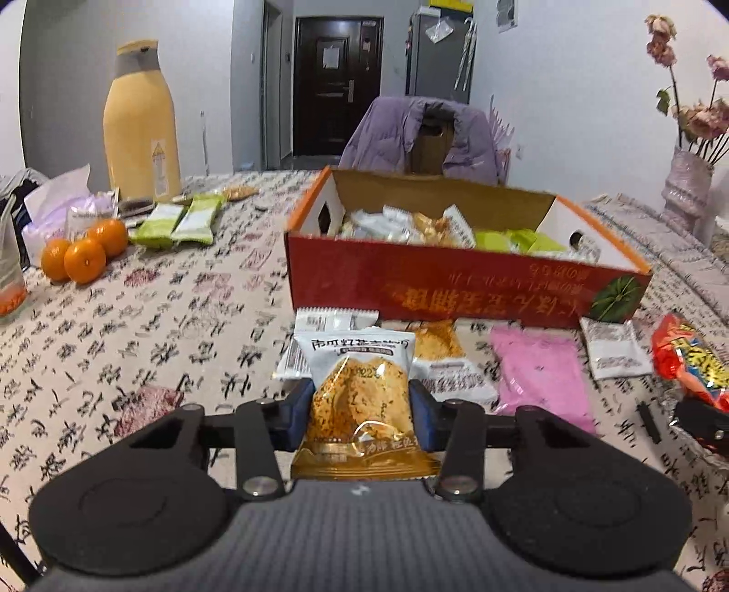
I want to know how far the spot at (178, 125) is from the camera. Answer: approximately 223.4 cm
I want to know how far the spot at (86, 367) is from the camera. Answer: approximately 19.8 cm
I want to know how far the spot at (351, 455) is from the camera. Answer: approximately 12.1 cm
I want to know how far the spot at (550, 499) is from the camera. Answer: approximately 4.9 cm
